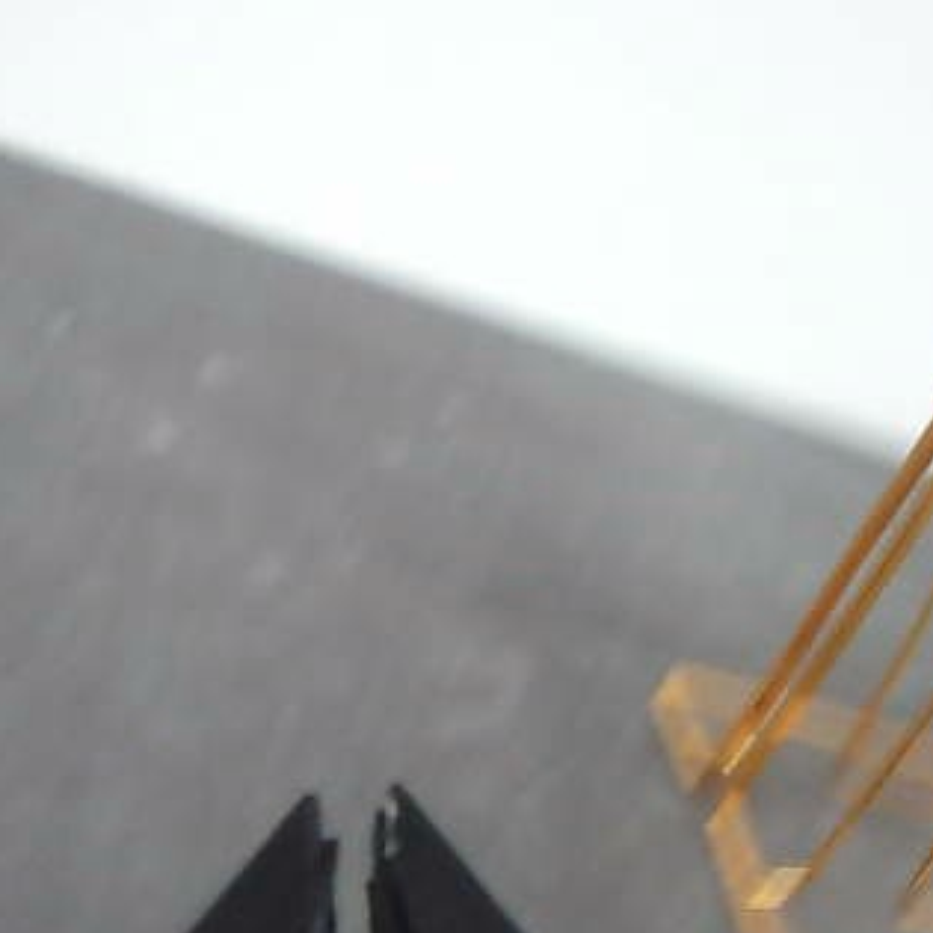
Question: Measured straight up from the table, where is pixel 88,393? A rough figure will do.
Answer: 0 inches

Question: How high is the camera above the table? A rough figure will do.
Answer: 8 inches

